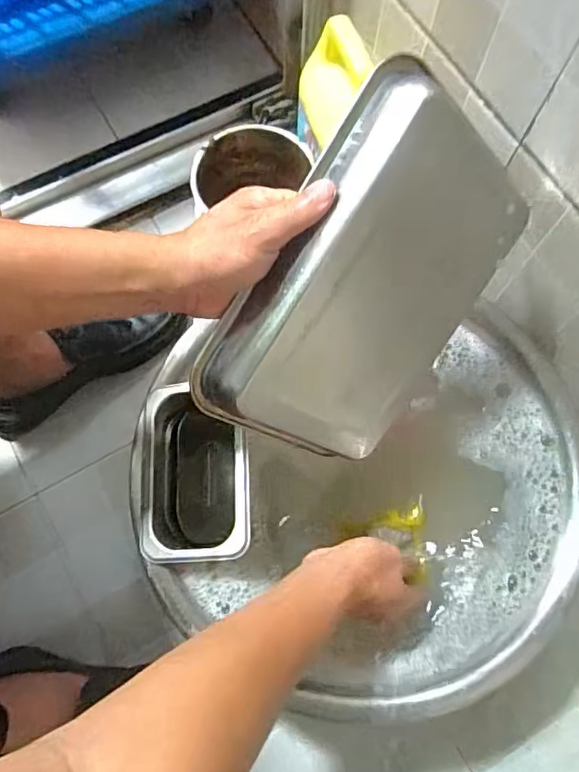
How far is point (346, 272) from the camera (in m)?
0.417
